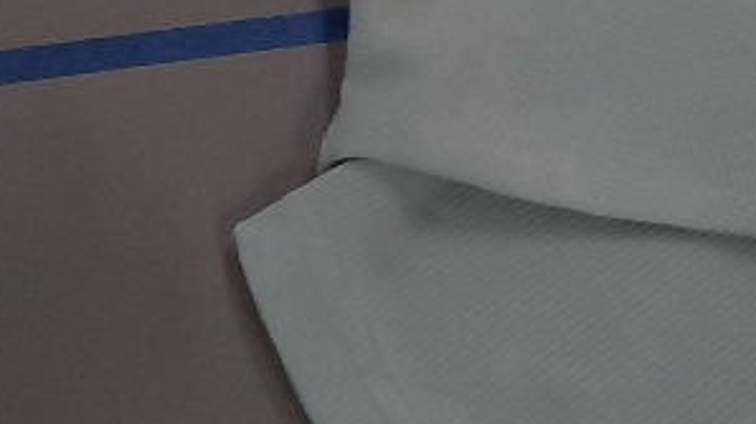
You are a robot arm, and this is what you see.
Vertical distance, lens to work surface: 327 mm
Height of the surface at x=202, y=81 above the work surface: 0 mm
